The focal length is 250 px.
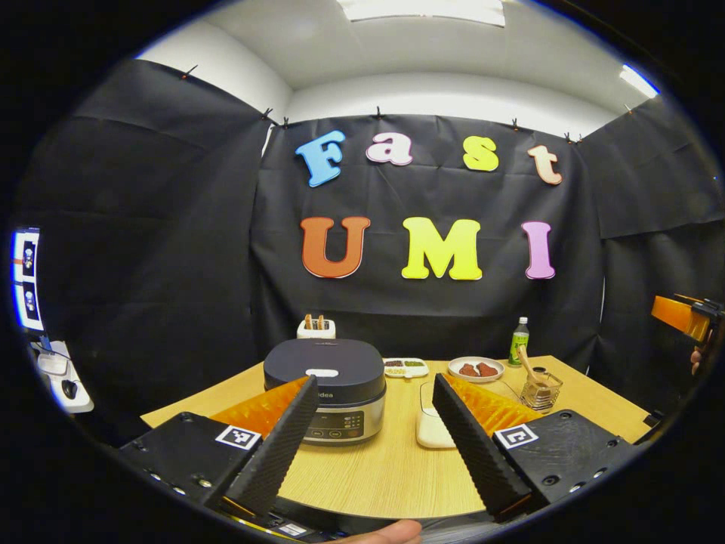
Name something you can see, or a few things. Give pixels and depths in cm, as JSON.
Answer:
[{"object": "rice cooker", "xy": [325, 381], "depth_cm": 31.4}]

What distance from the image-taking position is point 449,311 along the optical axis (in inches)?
35.23

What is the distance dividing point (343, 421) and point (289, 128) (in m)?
1.484

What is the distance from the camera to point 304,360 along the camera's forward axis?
38.6 centimetres

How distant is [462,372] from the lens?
2.114ft

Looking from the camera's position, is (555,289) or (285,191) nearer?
(555,289)

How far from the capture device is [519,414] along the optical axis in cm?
7.4

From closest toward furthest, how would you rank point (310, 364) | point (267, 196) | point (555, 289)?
1. point (310, 364)
2. point (555, 289)
3. point (267, 196)

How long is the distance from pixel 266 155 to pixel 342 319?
3.368ft

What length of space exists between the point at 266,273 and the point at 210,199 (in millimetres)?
458

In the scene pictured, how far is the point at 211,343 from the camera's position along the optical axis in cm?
82.6

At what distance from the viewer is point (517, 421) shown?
0.228ft

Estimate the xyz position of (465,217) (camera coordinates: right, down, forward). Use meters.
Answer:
(0.427, -0.263, 0.918)

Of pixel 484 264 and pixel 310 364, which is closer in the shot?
pixel 310 364

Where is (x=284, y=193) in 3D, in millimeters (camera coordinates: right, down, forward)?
(-382, -428, 1062)

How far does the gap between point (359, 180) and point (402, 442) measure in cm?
107.7

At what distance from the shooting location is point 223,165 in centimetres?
84.5

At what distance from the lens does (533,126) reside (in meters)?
0.861
